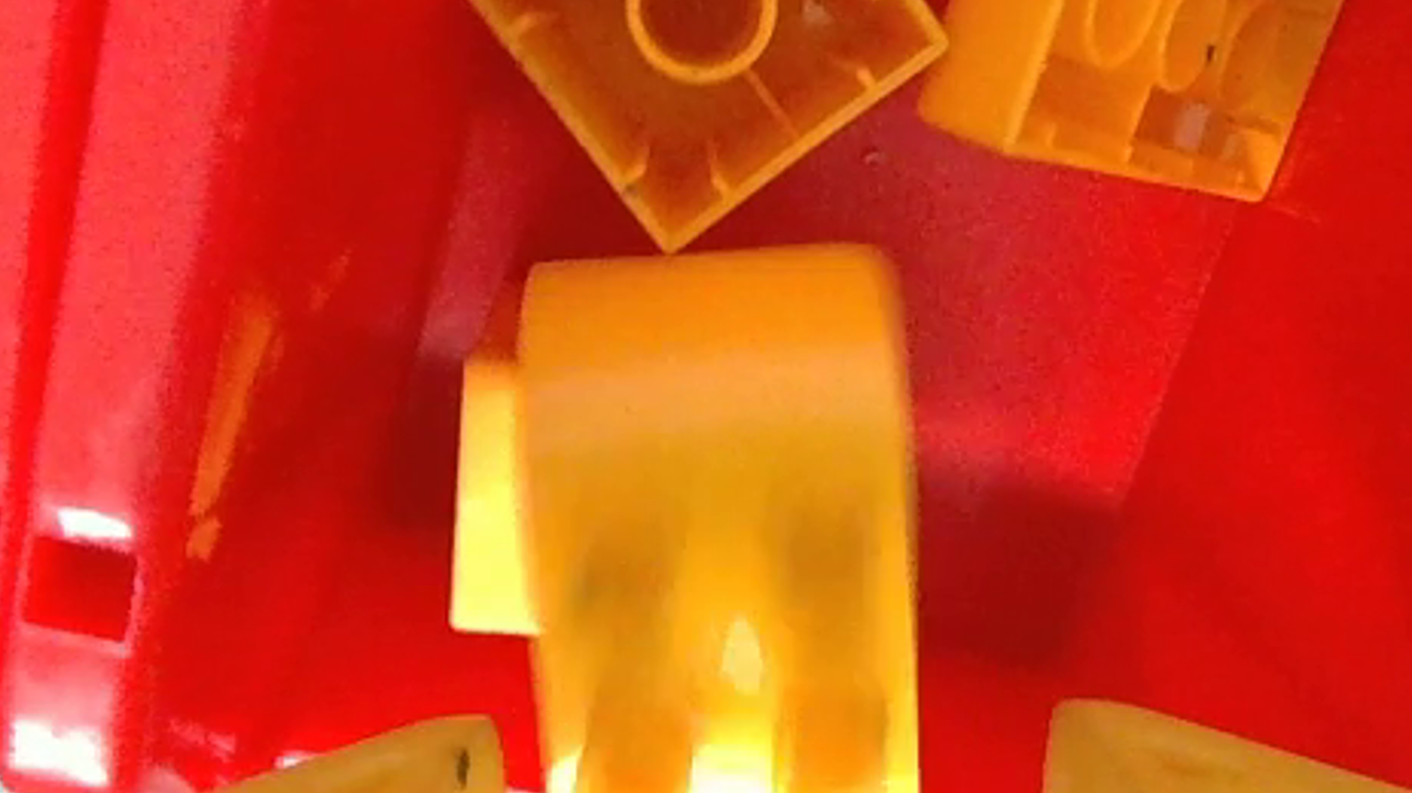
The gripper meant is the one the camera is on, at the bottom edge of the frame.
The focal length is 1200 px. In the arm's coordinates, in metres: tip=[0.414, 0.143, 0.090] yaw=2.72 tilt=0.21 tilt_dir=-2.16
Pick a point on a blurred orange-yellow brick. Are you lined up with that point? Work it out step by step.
Blurred orange-yellow brick: at (702, 562)
Going straight down, the gripper lands at: (770, 696)
Gap right in the image ≈ -0.006 m
Gap up in the image ≈ 0.011 m
Image right, in the arm's axes = (cos(yaw), sin(yaw)) = (cos(2.72), sin(2.72)) = (-0.912, 0.409)
Image up, in the arm's axes = (-sin(yaw), cos(yaw)) = (-0.409, -0.912)
Move = gap right × image right + gap up × image up = -0.006 × (-0.912, 0.409) + 0.011 × (-0.409, -0.912) = (0.001, -0.012) m
Goal = tip + move = (0.414, 0.143) + (0.001, -0.012) = (0.415, 0.131) m
Distance to move = √(0.001² + (-0.012)²) = 0.012 m
Lined up (within 0.02 m)? 0.012 < 0.02, so yes
